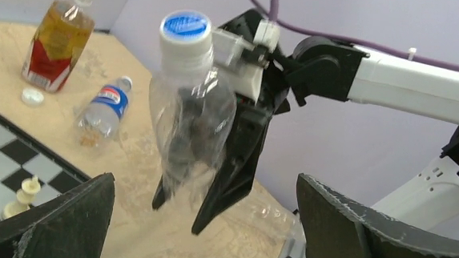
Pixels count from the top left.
Q: Scanning the photo from its right edge to its left, does the centre come after or before the chessboard at pixel x=0, y=156?
A: before
Q: With view-space z negative in front of the camera, would the white cap at pixel x=185, y=29 or the bottle at pixel x=64, y=32 have a z of smaller magnitude? Answer the white cap at pixel x=185, y=29 or the bottle at pixel x=64, y=32.
A: the white cap
Q: From which side should air be blown at the bottle at pixel x=64, y=32 to move it toward the photo's middle, right or left?
A: left
Q: If a crop mistakenly cut the part of the chessboard at pixel x=0, y=156 out of the photo, which half was kept, left or right?
A: right
